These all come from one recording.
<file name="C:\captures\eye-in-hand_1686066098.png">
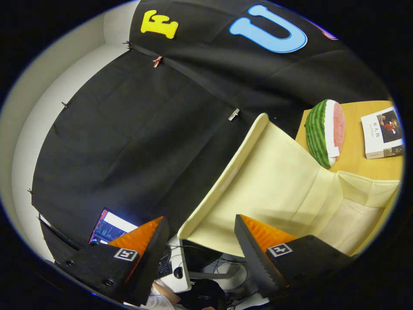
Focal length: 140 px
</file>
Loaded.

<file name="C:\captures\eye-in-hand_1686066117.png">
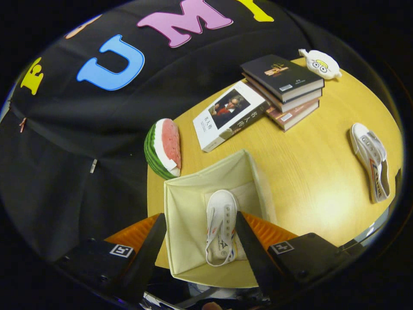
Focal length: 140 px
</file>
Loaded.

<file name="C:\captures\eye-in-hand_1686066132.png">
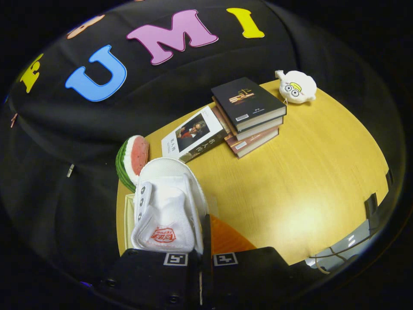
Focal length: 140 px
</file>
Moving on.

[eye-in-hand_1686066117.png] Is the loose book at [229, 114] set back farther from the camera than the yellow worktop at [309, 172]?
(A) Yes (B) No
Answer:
(A)
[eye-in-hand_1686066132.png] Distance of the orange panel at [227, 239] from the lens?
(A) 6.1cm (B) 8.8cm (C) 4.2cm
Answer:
(B)
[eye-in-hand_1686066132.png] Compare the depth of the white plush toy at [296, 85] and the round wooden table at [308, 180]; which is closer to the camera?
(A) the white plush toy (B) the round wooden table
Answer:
(B)
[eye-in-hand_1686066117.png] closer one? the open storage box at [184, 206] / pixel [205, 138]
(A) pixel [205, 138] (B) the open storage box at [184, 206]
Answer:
(B)
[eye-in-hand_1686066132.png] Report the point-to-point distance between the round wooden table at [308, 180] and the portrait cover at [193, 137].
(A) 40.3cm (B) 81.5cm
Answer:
(A)
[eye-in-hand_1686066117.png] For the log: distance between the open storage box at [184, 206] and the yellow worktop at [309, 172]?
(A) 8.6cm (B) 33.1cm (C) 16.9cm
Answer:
(B)
